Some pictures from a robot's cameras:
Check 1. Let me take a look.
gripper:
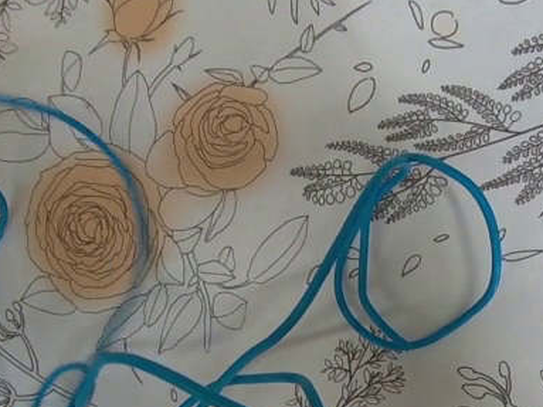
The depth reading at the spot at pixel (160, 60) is 6 inches.
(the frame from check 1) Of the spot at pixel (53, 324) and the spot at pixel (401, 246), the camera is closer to the spot at pixel (401, 246).
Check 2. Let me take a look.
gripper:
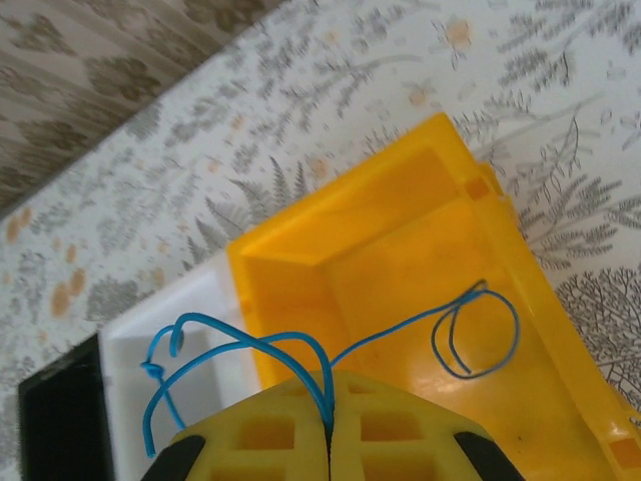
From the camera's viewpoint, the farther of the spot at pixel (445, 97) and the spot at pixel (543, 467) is the spot at pixel (445, 97).
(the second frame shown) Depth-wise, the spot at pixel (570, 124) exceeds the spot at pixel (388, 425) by 5 inches.
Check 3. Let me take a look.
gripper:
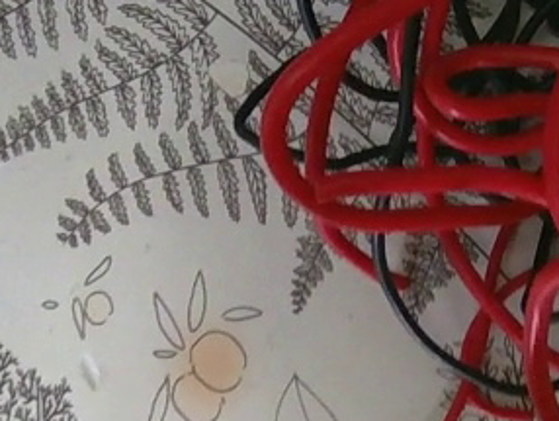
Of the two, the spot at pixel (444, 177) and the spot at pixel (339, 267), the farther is the spot at pixel (339, 267).
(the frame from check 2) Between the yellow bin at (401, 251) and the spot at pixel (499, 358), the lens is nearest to the spot at pixel (499, 358).
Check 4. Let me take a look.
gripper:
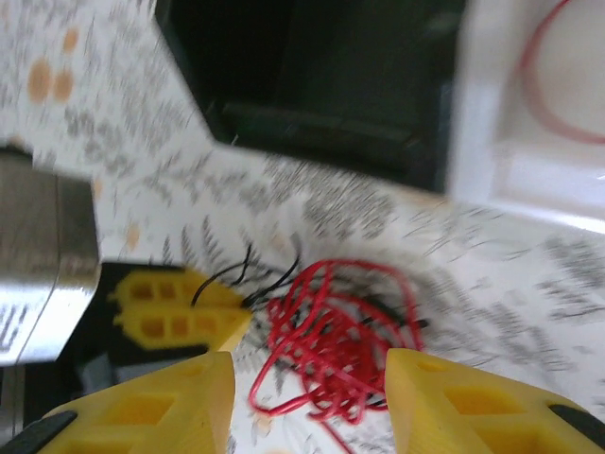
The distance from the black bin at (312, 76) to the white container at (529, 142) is 4 inches.
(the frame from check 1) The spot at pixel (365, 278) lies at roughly 5 inches from the camera.
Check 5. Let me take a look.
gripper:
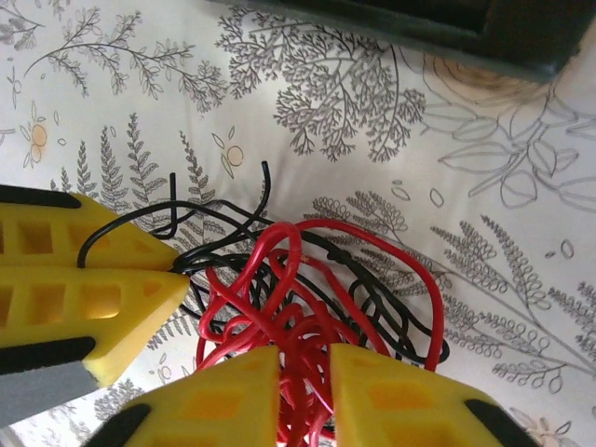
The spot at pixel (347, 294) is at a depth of 5 inches.
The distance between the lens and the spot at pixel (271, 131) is 5 inches.
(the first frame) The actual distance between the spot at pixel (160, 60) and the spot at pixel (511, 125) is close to 3 inches.
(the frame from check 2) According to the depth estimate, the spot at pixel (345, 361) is 9 inches from the camera.
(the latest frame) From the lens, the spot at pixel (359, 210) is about 5 inches away.
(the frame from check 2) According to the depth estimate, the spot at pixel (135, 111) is 17 inches from the camera.
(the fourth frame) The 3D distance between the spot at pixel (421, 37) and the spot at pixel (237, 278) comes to 6 inches.
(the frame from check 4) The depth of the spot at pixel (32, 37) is 13 inches.
